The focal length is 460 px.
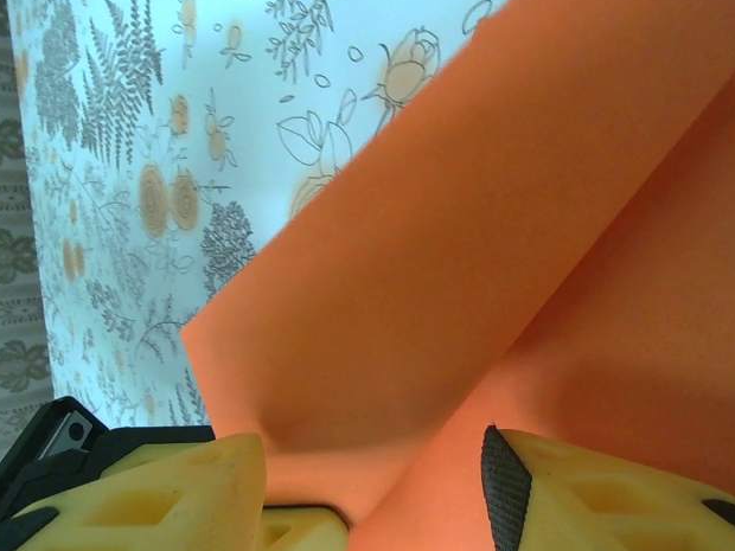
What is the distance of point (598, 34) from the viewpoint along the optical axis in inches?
2.90

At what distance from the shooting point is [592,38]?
0.074 metres

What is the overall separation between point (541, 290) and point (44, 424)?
158mm

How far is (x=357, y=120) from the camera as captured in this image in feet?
0.437

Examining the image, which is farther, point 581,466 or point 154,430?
point 154,430

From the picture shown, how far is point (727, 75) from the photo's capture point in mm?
71

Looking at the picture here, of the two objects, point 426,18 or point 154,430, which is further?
point 154,430

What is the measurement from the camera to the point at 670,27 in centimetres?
7.3

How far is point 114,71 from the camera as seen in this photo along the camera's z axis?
0.890 feet

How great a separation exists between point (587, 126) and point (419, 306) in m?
0.045

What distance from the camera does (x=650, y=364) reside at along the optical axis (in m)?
0.085

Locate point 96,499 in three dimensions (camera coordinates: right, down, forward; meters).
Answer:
(-0.038, 0.032, 0.065)

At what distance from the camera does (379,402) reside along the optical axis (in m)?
0.099

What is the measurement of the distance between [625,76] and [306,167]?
0.100 metres

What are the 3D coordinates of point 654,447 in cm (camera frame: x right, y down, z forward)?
(5.5, 3.3, 8.6)

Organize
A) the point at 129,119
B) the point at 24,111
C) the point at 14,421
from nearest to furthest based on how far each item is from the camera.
the point at 129,119 → the point at 24,111 → the point at 14,421

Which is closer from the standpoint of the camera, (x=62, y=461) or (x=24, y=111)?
(x=62, y=461)

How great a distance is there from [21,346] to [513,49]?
2.261ft

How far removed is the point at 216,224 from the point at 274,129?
0.059 meters

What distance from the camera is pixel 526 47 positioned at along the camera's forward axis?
0.254 ft

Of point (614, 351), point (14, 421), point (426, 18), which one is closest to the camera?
point (614, 351)

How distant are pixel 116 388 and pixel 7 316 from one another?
0.340m

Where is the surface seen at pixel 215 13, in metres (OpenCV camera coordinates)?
(-0.060, -0.104, 0.182)
